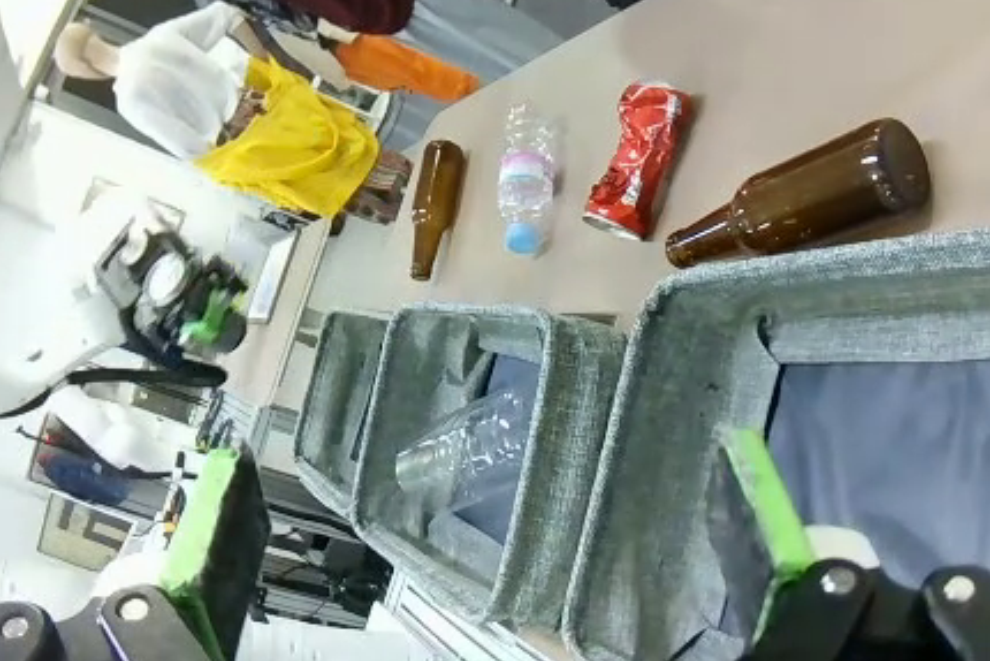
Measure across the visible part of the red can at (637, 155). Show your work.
Physical span ≈ 12.5 cm
Edge pixels: (612, 231), (663, 83)
Span in the image = √((663 − 612)² + (231 − 83)²) = 157 px
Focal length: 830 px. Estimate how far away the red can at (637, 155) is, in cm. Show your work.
Depth = focal length × physical span ÷ span in the image = 830 × 12.5 ÷ 157 = 66.1 cm
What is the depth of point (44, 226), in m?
5.496
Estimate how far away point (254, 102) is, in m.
2.592
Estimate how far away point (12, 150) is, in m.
5.527
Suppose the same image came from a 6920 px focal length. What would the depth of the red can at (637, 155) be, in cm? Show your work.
Depth = focal length × physical span ÷ span in the image = 6920 × 12.5 ÷ 157 = 551.0 cm
